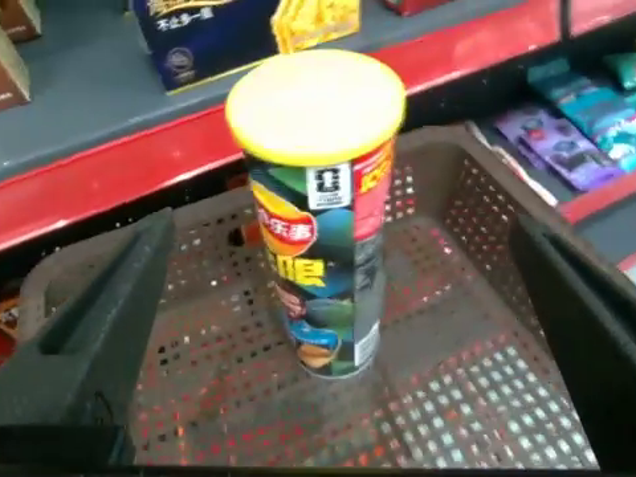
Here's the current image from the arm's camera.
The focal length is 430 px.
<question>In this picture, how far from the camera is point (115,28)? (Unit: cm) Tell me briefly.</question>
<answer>Around 37.9 cm.</answer>
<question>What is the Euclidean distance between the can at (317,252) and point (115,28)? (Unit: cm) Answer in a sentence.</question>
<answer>I get 31.1 cm.</answer>
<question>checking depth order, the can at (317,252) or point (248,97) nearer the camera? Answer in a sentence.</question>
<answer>Point (248,97) is in front.</answer>
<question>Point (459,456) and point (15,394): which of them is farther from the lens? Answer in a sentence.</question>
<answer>That would be point (459,456).</answer>
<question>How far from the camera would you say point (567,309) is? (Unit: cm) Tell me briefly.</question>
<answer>Around 9.6 cm.</answer>
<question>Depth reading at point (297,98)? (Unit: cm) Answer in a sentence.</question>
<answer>I'd estimate 17.9 cm.</answer>
